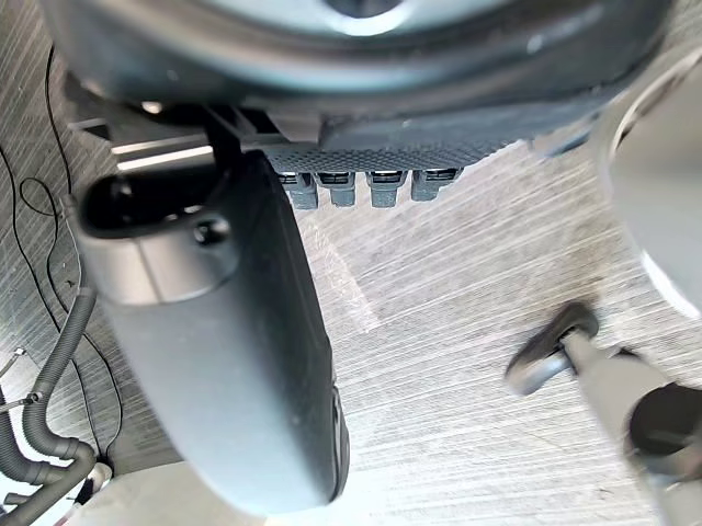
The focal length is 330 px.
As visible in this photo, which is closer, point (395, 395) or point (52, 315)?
point (395, 395)

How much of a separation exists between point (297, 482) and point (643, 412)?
439 millimetres

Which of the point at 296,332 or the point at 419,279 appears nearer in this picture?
the point at 296,332

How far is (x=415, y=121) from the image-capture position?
0.058 metres

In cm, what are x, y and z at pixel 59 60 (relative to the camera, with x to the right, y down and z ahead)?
(-66.5, -46.5, 74.1)

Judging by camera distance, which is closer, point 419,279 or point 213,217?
point 213,217

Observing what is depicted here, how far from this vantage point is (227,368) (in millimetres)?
53

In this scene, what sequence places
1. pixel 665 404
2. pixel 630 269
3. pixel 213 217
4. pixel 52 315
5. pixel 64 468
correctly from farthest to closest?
1. pixel 52 315
2. pixel 64 468
3. pixel 630 269
4. pixel 665 404
5. pixel 213 217

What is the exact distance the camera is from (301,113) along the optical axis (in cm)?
5.6

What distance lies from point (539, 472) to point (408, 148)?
0.885m

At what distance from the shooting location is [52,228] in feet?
3.106

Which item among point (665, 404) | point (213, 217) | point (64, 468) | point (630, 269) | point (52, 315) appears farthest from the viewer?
point (52, 315)

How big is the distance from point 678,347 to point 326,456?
72.3 cm

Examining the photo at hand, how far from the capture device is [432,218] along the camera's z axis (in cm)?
60.4

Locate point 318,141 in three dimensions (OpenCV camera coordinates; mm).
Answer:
(-8, -26, 68)

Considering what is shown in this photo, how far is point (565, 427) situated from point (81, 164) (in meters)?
1.250

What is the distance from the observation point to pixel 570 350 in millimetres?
550

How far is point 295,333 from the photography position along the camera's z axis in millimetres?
62

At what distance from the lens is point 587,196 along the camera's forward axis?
1.698ft

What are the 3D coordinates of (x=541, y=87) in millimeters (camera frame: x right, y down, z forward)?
(29, -28, 53)

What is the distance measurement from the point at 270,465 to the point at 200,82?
0.066 metres

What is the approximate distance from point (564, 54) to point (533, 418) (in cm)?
79.1

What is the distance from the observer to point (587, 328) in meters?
0.575
